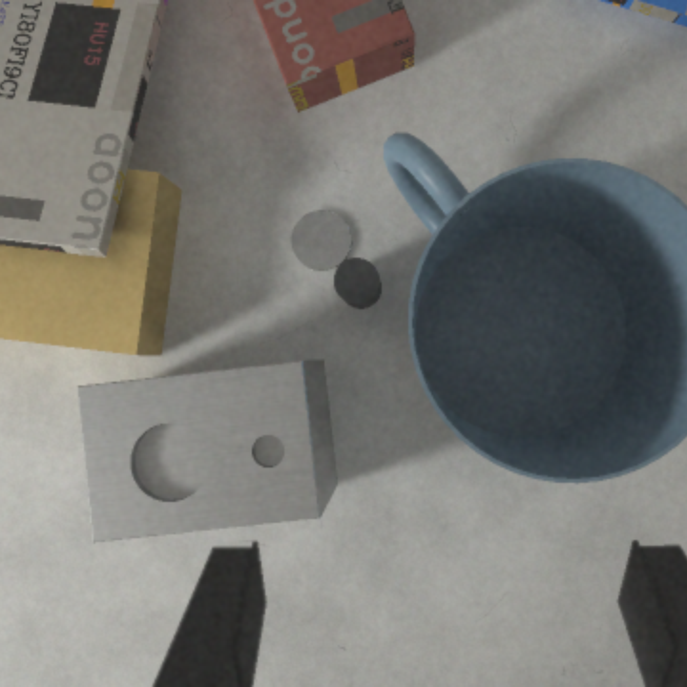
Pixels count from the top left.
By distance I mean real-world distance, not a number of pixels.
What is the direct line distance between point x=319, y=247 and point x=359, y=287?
~0.039 m

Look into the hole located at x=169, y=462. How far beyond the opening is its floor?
~0.004 m

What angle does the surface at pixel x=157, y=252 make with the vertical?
~1 degree

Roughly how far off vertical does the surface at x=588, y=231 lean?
~2 degrees

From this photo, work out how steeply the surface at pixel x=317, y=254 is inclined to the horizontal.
~0 degrees

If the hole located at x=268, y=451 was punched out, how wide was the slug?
~0.011 m

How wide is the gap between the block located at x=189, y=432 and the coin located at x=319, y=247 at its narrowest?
~0.038 m

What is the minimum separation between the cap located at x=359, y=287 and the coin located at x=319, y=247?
~0.005 m

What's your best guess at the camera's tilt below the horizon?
~85 degrees

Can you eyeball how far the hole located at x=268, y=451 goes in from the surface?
~0.004 m

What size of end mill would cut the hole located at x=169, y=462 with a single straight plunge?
~0.027 m

